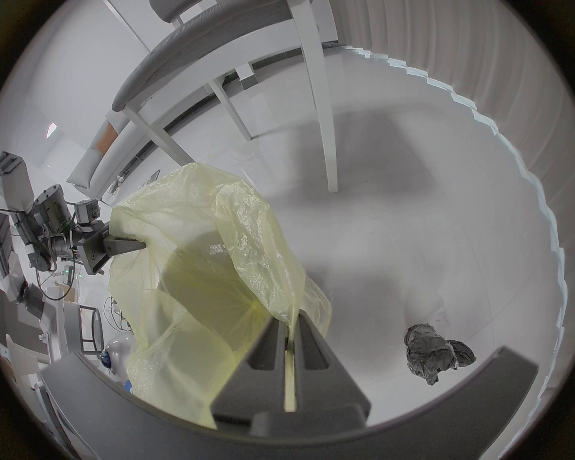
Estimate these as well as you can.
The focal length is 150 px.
**Question:** Depth reading at point (258, 94)?
1) 20 centimetres 2) 89 centimetres 3) 54 centimetres 4) 33 centimetres
**Answer:** 2)

**Question:** How far does point (293, 173) lie from the point of view of this shot?
1) 49 centimetres 2) 28 centimetres
**Answer:** 1)

**Question:** What is the depth value of point (344, 180)?
1) 42 centimetres 2) 65 centimetres 3) 18 centimetres 4) 28 centimetres
**Answer:** 1)

**Question:** For this photo, is point (153, 152) or point (326, 150) closer to the camera?
1) point (153, 152) 2) point (326, 150)
**Answer:** 2)

**Question:** Checking: how far is point (351, 281) from point (153, 152)?
1) 112 centimetres 2) 34 centimetres 3) 201 centimetres 4) 62 centimetres
**Answer:** 3)

**Question:** For this image, determine the depth of point (360, 349).
1) 51 centimetres 2) 14 centimetres 3) 27 centimetres
**Answer:** 3)

**Question:** If I'm looking through this camera, how far away is point (351, 281)?
1) 54 centimetres 2) 90 centimetres 3) 148 centimetres 4) 33 centimetres
**Answer:** 4)

